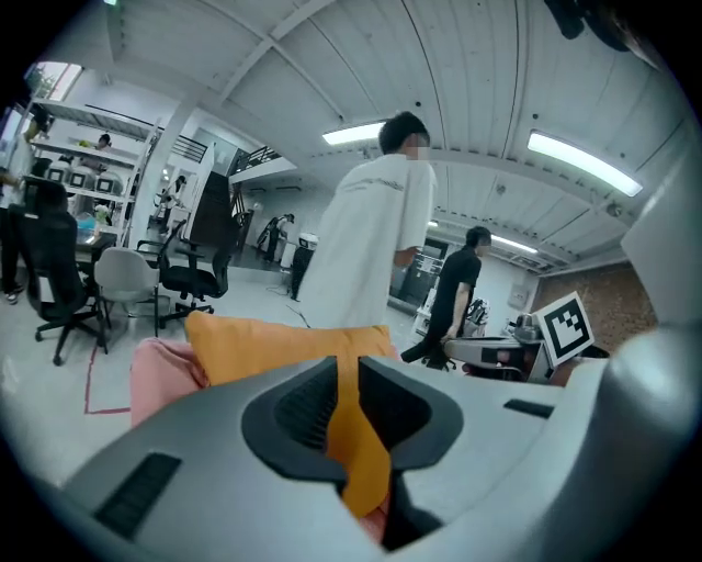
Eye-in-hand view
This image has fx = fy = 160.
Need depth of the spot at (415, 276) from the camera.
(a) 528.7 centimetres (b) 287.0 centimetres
(a) 528.7 centimetres
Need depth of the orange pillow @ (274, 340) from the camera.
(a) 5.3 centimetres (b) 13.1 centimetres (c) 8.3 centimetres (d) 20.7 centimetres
(d) 20.7 centimetres
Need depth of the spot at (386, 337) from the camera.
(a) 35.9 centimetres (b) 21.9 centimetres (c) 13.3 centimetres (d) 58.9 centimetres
(a) 35.9 centimetres
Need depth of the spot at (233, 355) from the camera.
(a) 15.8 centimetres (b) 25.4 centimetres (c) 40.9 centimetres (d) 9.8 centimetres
(a) 15.8 centimetres
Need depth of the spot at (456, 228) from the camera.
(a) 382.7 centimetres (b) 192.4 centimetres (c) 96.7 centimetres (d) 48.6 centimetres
(a) 382.7 centimetres
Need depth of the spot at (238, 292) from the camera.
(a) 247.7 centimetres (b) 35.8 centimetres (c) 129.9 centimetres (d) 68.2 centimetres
(a) 247.7 centimetres
